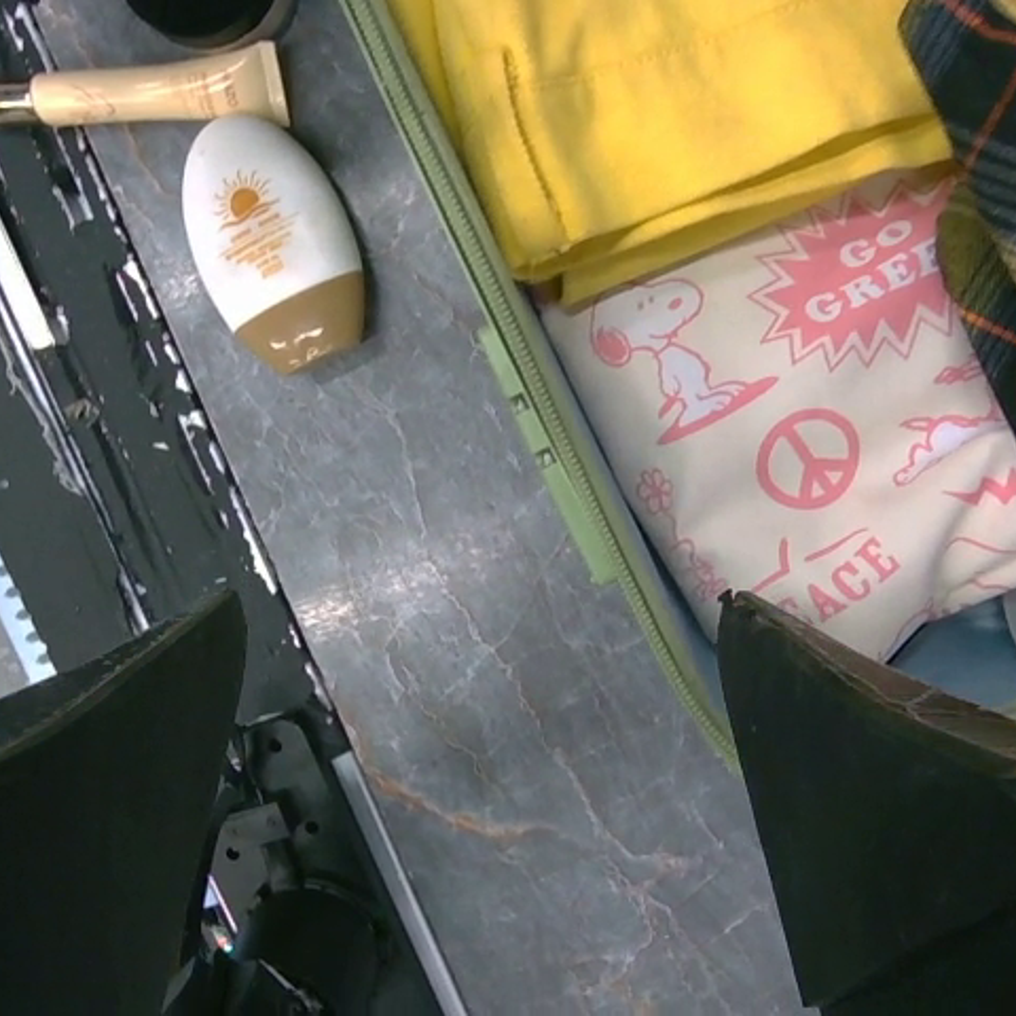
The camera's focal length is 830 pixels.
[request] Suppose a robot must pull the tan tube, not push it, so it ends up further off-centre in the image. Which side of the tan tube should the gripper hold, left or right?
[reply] left
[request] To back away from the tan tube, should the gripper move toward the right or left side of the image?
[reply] right
